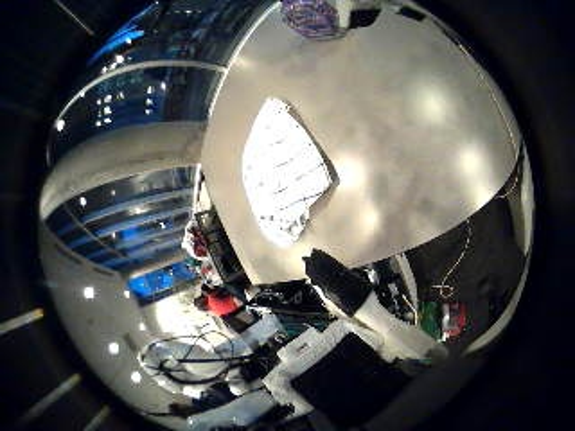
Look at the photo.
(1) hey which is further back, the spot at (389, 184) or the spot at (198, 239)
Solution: the spot at (198, 239)
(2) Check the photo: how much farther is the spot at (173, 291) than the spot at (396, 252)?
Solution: 3936 millimetres
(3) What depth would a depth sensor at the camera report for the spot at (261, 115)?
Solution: 291 millimetres
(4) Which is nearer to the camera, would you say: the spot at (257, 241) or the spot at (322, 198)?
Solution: the spot at (322, 198)
